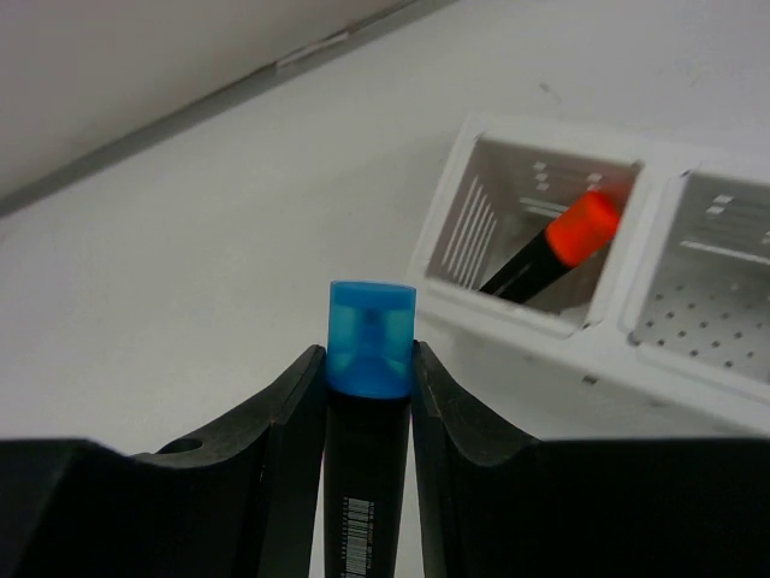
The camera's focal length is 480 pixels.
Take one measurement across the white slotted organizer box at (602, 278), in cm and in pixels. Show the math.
True size ~ 10.5 cm
Endpoints: (585, 374), (629, 134)
Size in pixels = sqrt((629 - 585)**2 + (374 - 134)**2) = 244 px
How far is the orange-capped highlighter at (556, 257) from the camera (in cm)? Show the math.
True size ~ 2.3 cm
Endpoints: (538, 235), (568, 271)
Size in pixels = sqrt((568 - 538)**2 + (271 - 235)**2) = 47 px
Distance from the camera = focal length * true size / size in pixels = 480 * 2.3 / 47 = 23.5 cm
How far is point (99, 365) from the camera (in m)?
0.467
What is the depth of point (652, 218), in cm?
19.2
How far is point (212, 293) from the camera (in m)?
0.436
